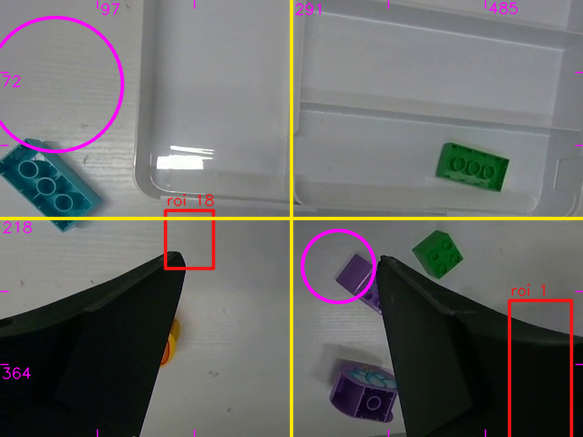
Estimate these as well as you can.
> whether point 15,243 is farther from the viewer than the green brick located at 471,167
no
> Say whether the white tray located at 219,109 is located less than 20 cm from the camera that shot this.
no
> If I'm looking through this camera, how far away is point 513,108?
around 33.5 cm
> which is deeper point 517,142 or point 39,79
point 517,142
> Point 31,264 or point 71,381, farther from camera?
point 31,264
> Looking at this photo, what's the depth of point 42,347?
around 6.7 cm
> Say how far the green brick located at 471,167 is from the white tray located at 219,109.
around 23.0 cm
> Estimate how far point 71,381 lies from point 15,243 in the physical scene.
around 26.0 cm
